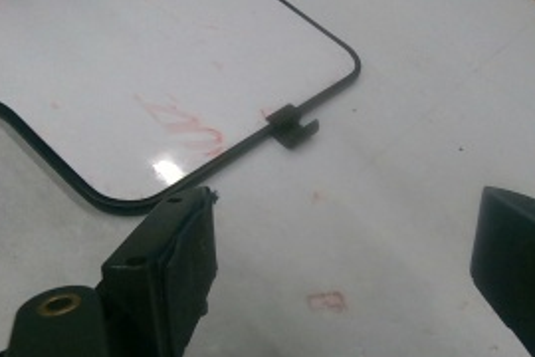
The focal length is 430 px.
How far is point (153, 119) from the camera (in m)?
0.176
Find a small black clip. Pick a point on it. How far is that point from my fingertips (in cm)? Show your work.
Where the fingertips would meet: pixel (344, 229), depth ≈ 11.2 cm
Small black clip: pixel (292, 125), depth ≈ 19.4 cm
Ahead = object depth - fingertip depth = 19.4 - 11.2 = 8.2 cm
Right of the fingertips ≈ -1.7 cm
Down from the fingertips ≈ -4.2 cm
Distance = √(ahead² + right² + down²) = √(8.2² + (-1.7)² + (-4.2)²) = 9.4 cm
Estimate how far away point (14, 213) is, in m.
0.142
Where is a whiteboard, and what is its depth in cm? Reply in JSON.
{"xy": [139, 56], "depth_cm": 19.5}
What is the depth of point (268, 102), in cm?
20.2
